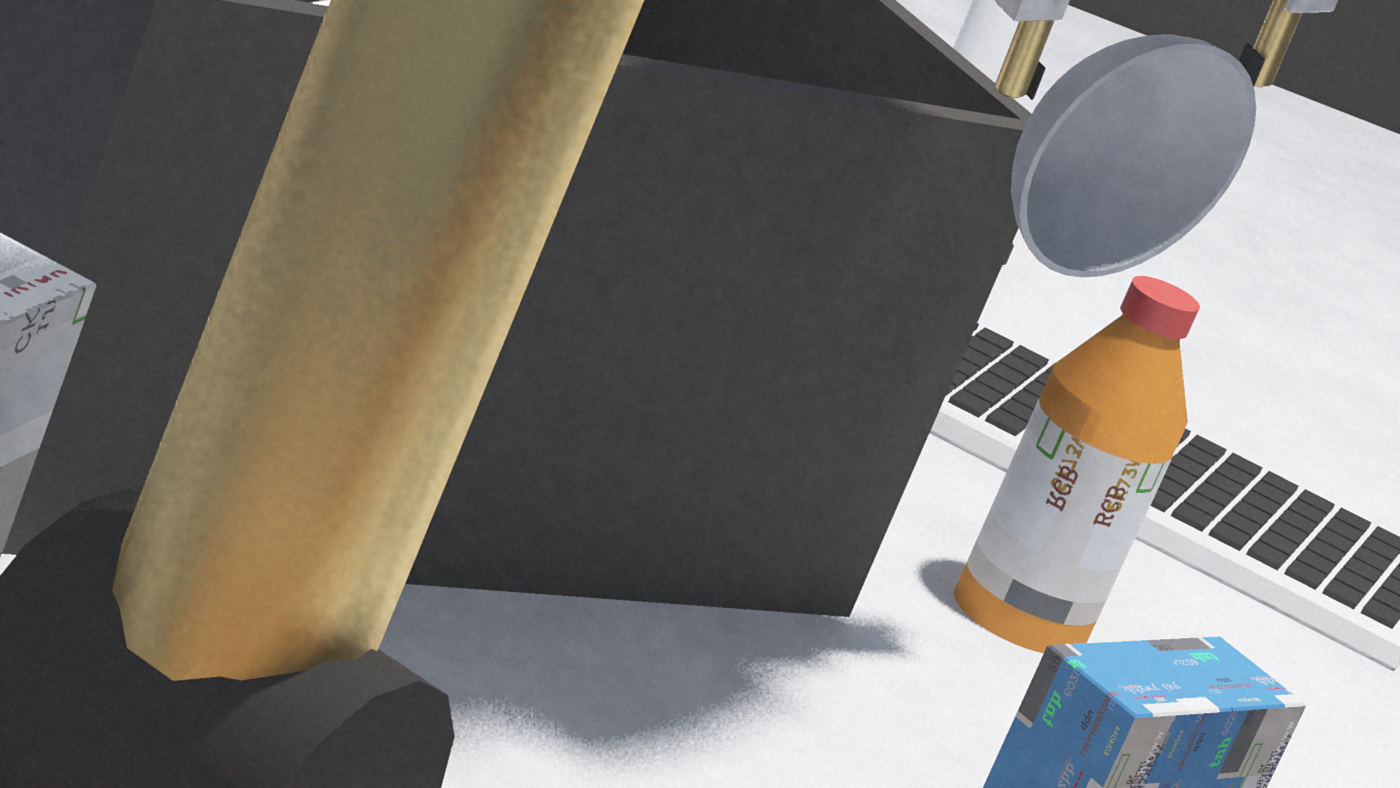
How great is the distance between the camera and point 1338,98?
9.236ft

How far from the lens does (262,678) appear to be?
4.145ft

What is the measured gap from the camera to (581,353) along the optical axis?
65.71 inches

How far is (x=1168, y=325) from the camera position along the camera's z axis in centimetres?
181.2

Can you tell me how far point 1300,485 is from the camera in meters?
2.157

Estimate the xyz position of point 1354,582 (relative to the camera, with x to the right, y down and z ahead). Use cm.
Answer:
(29.5, 8.5, 201.4)

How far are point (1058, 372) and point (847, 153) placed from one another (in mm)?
190

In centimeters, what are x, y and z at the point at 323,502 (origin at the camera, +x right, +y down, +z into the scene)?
(-10.5, 3.0, 124.4)

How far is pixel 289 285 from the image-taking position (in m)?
1.230

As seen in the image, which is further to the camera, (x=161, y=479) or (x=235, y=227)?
(x=235, y=227)

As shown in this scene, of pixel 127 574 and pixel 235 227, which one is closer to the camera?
pixel 127 574

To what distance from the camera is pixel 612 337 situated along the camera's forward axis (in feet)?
5.487

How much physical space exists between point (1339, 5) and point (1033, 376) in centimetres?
76.1

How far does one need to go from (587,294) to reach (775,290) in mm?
84

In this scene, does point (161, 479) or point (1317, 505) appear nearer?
point (161, 479)

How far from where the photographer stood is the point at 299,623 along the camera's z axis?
126.0cm

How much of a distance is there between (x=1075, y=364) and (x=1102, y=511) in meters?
0.061
